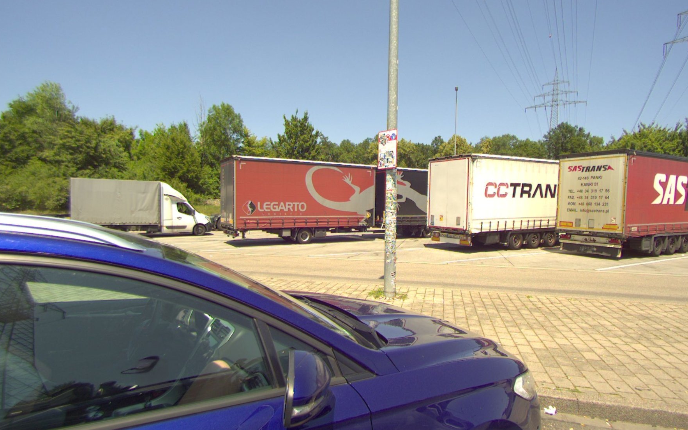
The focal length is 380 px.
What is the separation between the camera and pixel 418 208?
22895 mm

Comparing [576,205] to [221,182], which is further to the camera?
[221,182]

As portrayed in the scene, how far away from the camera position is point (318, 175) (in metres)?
19.4

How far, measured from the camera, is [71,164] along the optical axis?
35660 millimetres

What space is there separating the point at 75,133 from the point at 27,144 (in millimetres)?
8177

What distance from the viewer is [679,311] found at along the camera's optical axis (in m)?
5.80

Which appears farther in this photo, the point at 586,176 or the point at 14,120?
the point at 14,120

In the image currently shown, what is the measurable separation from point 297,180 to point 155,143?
29425 mm

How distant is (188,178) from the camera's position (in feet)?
123

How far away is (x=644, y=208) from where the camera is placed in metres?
15.2

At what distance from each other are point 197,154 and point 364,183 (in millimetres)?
30046

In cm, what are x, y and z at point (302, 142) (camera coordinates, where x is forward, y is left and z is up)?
(4383, 468, 796)

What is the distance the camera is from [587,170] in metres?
15.4

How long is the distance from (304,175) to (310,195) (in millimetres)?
1004

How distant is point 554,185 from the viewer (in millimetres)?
16138

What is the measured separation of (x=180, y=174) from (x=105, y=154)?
31.7 ft

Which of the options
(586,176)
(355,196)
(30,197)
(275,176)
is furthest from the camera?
(30,197)

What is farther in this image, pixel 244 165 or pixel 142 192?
pixel 142 192

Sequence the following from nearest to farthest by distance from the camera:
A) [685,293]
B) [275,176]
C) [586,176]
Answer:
[685,293] → [586,176] → [275,176]

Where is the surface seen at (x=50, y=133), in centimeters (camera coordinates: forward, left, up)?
(4245, 3264, 867)

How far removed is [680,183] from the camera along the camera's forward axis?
55.6 ft

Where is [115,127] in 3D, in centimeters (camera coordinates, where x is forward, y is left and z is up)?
(4543, 2712, 994)

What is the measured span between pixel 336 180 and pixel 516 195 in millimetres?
8595
